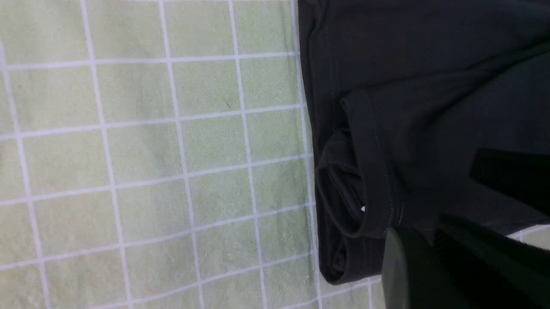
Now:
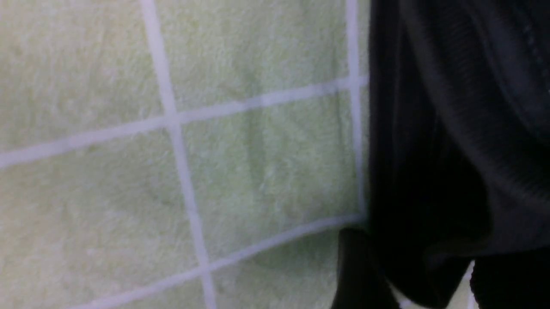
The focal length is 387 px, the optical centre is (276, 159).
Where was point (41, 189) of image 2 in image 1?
[220, 239]
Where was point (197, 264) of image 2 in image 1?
[259, 268]
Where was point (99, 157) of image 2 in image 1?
[236, 230]
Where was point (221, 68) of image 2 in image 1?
[270, 204]
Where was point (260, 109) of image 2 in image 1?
[281, 216]
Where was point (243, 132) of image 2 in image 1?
[275, 223]
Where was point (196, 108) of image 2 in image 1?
[262, 216]
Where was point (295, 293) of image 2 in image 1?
[291, 283]
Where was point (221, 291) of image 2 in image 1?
[266, 279]
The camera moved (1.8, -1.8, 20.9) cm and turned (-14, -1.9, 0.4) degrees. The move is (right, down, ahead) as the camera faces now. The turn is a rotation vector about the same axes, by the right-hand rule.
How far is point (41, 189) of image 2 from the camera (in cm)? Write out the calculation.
Same point in image 1: (220, 239)
Lens distortion: small
Without the rotation = (220, 239) rotated by (14, 1.9, -0.4) degrees = (234, 144)
Shift in x = 234 - 41 = 193 px
Pixels from centre = 234 - 276 = -42 px
Depth = (focal length * move right - pixels from centre * move ahead) / shift = (387 * 1.8 - (-42) * 20.9) / 193 = (696.6 - (-877.8)) / 193 = 1574.4 / 193 = 8.2 cm
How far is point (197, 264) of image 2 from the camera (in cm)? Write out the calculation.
Same point in image 1: (259, 268)
Lens distortion: small
Without the rotation = (259, 268) rotated by (14, 1.9, -0.4) degrees = (273, 171)
Shift in y = 171 - 264 = -93 px
Pixels from centre = 171 - 159 = 12 px
Depth = (focal length * move down - pixels from centre * move ahead) / shift = (387 * (-1.8) - 12 * 20.9) / (-93) = (-696.6 - 250.8) / (-93) = -947.4 / (-93) = 10.2 cm
